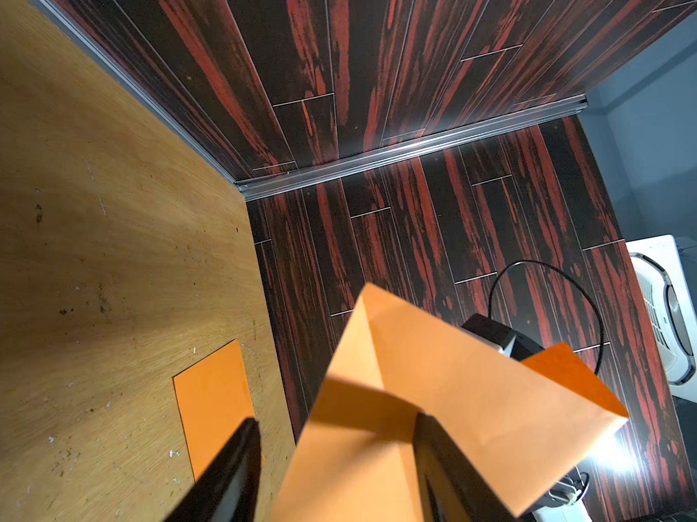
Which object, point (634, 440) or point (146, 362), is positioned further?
point (634, 440)

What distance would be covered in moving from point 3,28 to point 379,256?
690 millimetres

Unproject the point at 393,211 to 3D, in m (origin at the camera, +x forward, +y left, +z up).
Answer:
(0.798, -0.120, 0.125)

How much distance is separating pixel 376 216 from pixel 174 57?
0.538 metres

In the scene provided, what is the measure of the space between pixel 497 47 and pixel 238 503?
66.4cm

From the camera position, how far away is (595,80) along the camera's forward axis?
0.745m

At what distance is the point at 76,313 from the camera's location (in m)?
0.215

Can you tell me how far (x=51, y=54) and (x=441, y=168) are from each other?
76.7 cm

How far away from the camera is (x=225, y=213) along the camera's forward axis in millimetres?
575

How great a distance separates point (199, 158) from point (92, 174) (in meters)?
0.267

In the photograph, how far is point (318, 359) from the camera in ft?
2.509

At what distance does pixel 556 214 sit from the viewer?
0.813 meters

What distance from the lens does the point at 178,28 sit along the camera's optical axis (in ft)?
1.102

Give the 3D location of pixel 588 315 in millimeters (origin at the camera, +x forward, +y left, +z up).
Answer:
(795, -621, -132)

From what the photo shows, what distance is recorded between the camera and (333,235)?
31.05 inches

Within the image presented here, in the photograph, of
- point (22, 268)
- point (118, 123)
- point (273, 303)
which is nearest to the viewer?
point (22, 268)

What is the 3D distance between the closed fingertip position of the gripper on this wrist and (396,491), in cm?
3.0

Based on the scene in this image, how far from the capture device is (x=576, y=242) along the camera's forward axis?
31.83 inches

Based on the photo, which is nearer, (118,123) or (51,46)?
(51,46)

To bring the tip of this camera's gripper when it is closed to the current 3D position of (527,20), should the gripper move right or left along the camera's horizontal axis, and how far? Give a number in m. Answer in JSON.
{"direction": "right", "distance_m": 0.284}

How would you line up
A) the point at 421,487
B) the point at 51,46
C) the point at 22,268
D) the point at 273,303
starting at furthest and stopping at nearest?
the point at 273,303, the point at 51,46, the point at 22,268, the point at 421,487

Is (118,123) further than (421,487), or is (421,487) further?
(118,123)

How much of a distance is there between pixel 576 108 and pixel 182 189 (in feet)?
3.237

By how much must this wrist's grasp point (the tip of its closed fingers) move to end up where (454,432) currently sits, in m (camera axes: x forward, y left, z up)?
(0.003, -0.039, -0.001)

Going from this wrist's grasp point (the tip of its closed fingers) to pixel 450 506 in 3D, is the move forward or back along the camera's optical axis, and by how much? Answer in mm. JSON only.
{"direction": "back", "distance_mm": 22}

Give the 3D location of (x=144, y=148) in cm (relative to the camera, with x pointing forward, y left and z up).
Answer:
(35.3, 25.4, 13.1)

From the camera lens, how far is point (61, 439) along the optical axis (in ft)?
0.602
